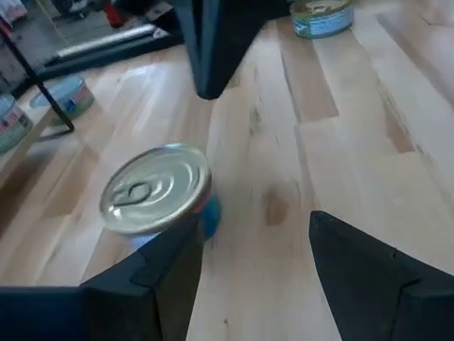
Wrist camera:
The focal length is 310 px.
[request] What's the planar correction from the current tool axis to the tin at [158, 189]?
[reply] Left 6.1 centimeters, down 2.6 centimeters.
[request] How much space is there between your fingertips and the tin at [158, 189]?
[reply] Roughly 11.6 centimeters.
